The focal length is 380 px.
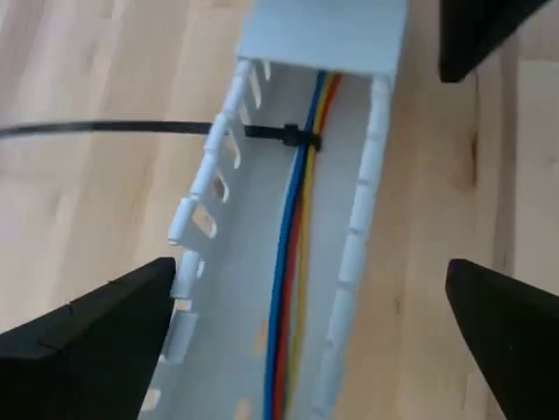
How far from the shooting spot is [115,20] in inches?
9.09

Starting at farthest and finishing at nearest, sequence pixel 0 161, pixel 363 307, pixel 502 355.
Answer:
pixel 0 161 > pixel 363 307 > pixel 502 355

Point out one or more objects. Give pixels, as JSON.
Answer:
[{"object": "cables", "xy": [297, 244]}, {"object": "duct", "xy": [322, 47]}]

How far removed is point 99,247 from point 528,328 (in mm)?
191

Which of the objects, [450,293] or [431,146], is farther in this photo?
[431,146]

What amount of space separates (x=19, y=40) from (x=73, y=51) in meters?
0.042

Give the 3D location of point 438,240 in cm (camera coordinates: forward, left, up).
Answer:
(17.0, -7.2, -1.4)

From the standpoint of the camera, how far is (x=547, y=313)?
7.3 centimetres

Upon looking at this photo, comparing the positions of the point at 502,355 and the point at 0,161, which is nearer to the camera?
the point at 502,355

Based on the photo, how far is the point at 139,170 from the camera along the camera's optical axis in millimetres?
206

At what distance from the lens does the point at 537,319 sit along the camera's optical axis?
0.244 ft

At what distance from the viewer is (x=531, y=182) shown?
0.548 feet

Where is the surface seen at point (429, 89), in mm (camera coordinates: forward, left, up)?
(185, -74, 59)

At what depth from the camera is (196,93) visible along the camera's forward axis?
0.686 feet

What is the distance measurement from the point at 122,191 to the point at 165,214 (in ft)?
0.096

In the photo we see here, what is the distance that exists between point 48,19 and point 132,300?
243 millimetres

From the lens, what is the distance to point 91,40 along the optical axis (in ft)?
0.760

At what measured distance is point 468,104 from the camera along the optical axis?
17.9cm
